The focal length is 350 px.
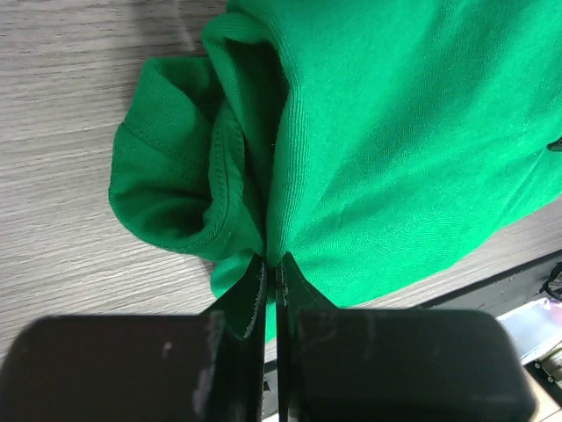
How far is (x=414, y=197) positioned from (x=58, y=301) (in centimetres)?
17.9

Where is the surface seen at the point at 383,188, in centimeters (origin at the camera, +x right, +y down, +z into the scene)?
(4.7, -1.1, 15.8)

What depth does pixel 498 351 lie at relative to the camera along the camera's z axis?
3.2cm

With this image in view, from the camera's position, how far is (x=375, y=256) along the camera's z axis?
18.4 centimetres

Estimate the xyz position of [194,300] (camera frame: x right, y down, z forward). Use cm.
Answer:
(-5.2, 5.1, 20.3)

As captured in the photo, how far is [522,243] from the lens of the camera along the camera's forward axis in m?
0.355

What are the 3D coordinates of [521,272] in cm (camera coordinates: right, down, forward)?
(29.1, 7.3, 41.4)

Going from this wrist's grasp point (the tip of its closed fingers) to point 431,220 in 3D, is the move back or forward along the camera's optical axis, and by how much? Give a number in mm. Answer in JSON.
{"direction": "forward", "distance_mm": 35}

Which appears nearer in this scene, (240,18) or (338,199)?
(240,18)

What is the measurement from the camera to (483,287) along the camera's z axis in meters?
0.394

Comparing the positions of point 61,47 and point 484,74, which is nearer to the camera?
point 61,47

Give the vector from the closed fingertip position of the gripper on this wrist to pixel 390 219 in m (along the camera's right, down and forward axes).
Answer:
(0.057, -0.015, 0.021)

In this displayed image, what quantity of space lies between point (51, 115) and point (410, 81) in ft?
0.411

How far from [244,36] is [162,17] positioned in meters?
0.034

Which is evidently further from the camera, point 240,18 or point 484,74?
point 484,74

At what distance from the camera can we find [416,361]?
0.031 m

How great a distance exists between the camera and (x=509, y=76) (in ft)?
0.445

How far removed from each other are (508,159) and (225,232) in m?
0.167

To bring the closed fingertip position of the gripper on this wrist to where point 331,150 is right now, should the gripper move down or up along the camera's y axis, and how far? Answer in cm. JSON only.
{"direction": "up", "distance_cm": 3.9}

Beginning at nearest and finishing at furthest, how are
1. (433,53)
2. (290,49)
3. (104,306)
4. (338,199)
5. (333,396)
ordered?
(333,396)
(290,49)
(433,53)
(338,199)
(104,306)

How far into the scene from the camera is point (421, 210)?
17.7 centimetres

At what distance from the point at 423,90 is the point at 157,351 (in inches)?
5.21

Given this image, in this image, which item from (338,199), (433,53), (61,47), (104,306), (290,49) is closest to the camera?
(290,49)

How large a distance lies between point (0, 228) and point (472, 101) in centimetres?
19.0

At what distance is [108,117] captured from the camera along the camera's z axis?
0.120 meters

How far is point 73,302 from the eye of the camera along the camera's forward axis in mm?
168

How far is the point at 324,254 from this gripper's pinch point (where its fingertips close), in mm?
30
